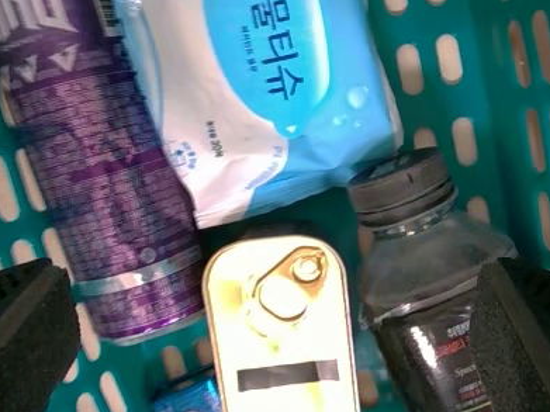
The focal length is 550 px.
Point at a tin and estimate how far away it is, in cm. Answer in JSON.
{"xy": [283, 383], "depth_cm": 22.8}
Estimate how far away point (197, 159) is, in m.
0.212
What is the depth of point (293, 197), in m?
0.233
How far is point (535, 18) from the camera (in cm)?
19.9
